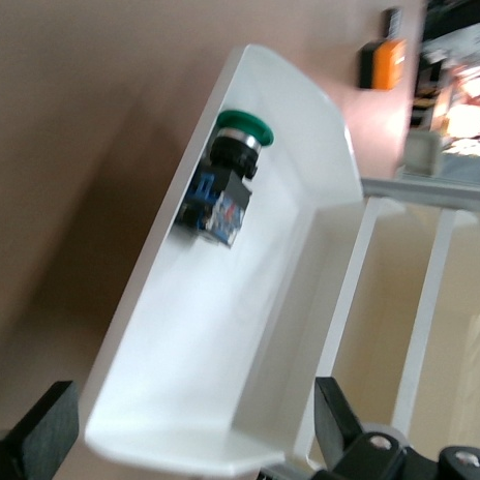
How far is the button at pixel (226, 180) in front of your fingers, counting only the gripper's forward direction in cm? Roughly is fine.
roughly 8 centimetres
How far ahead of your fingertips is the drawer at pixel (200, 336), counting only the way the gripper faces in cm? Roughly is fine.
roughly 13 centimetres
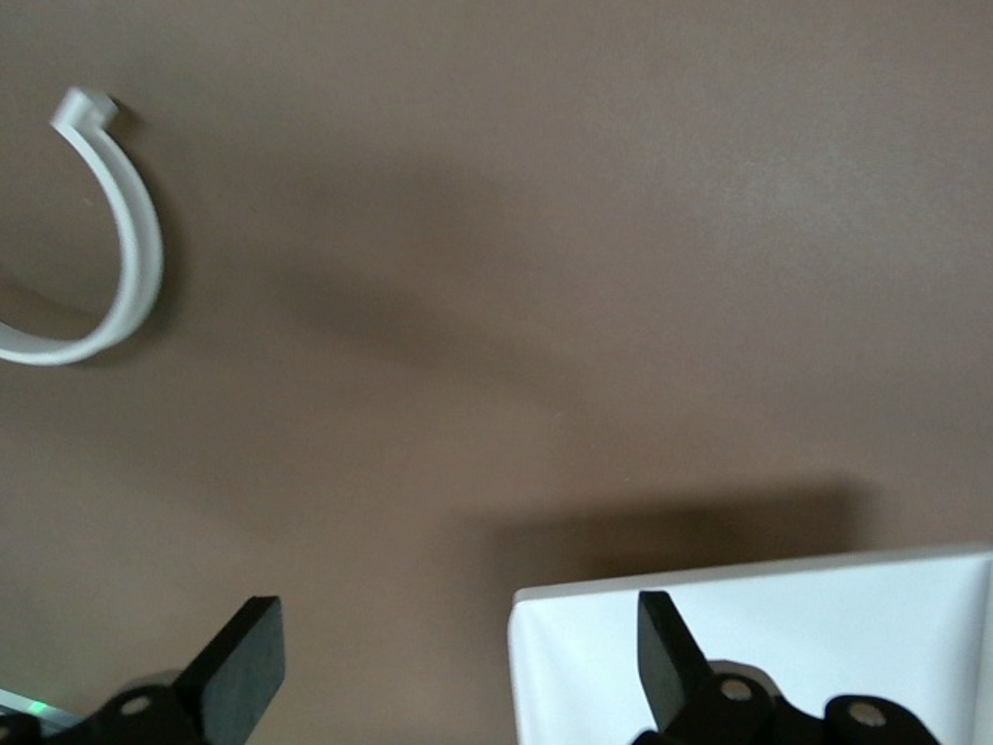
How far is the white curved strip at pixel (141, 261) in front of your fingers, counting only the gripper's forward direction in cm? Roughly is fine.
roughly 19 centimetres
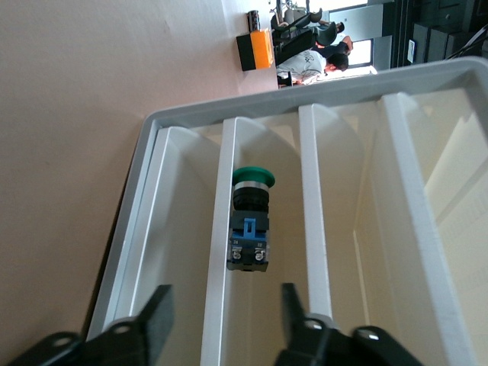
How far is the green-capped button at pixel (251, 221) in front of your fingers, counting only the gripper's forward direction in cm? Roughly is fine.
roughly 5 centimetres
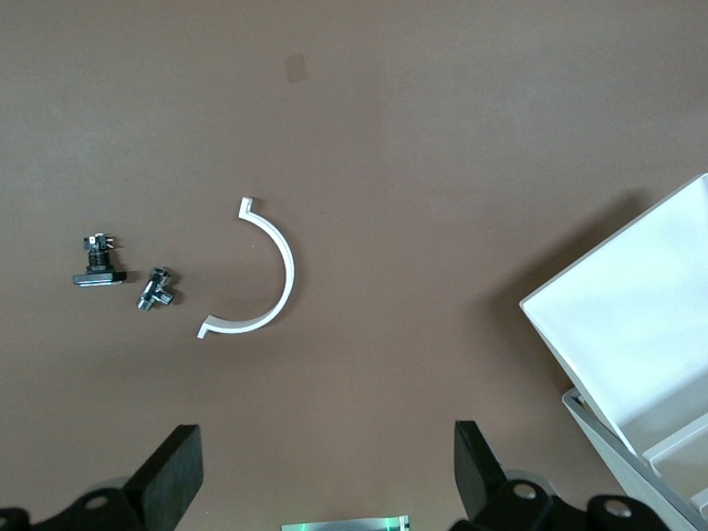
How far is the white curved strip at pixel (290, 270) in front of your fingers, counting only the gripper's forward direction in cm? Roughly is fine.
roughly 38 centimetres
